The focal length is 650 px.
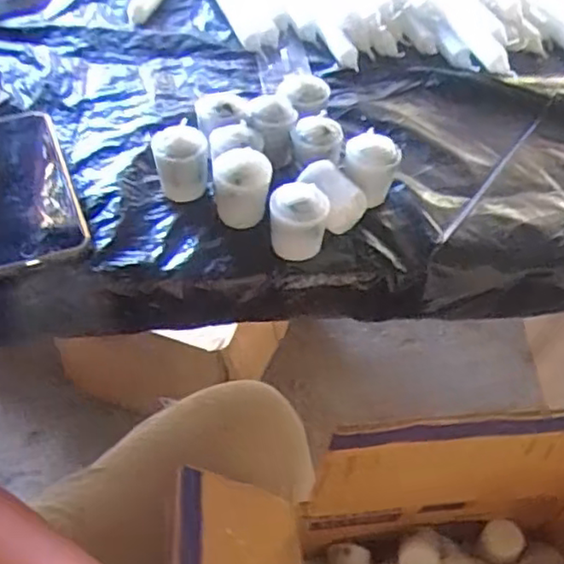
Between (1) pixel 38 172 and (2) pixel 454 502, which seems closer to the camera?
(1) pixel 38 172

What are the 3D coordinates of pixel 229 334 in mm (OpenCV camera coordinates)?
(-76, 76, 923)

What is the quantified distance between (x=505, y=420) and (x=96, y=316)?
0.958 feet

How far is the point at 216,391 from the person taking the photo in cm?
56.9

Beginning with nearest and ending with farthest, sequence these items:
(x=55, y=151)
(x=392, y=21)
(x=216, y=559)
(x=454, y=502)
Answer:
(x=216, y=559) → (x=55, y=151) → (x=454, y=502) → (x=392, y=21)

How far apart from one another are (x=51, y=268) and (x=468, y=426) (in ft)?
0.989

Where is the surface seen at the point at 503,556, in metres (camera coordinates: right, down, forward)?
(0.198, 0.245, 0.566)

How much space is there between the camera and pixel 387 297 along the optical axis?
45.3 cm

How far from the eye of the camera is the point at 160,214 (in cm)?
46.3

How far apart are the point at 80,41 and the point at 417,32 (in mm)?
312

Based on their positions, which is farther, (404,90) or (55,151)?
(404,90)

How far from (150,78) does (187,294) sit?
0.231 meters

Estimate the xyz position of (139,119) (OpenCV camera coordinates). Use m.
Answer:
(-0.114, -0.129, 0.521)

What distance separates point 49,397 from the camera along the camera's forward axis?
43.84 inches

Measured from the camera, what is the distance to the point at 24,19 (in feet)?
1.975

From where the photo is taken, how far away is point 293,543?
1.574ft

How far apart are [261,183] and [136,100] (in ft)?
0.578

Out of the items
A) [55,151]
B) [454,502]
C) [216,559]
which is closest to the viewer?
[216,559]

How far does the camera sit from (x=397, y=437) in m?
0.434

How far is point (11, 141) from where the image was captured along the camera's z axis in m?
0.487

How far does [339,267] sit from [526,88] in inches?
10.39

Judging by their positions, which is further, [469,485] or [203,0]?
[203,0]

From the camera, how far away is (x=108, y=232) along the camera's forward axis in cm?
44.3
